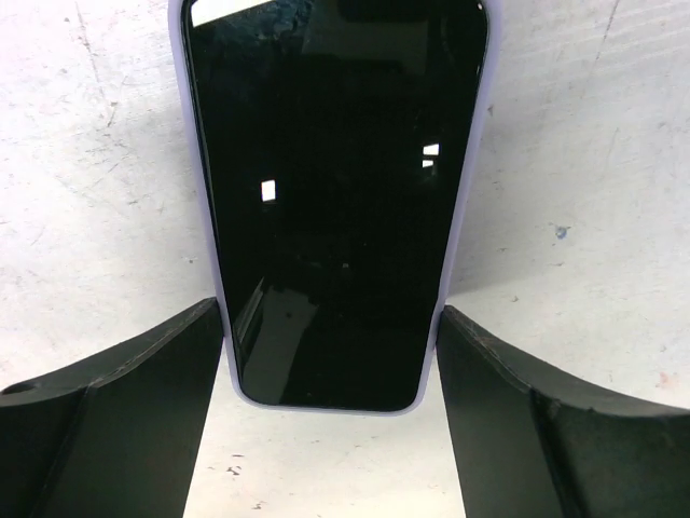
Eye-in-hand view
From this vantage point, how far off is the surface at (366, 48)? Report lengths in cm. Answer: The camera is 10 cm from the surface at (366, 48).
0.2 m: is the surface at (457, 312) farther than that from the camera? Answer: nope
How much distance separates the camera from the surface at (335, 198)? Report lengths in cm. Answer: The depth is 12 cm.
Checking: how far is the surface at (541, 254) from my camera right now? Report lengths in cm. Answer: Its depth is about 15 cm.
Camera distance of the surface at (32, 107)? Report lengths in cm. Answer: 11 cm.
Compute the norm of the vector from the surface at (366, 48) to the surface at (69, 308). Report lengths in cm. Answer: Around 14 cm.
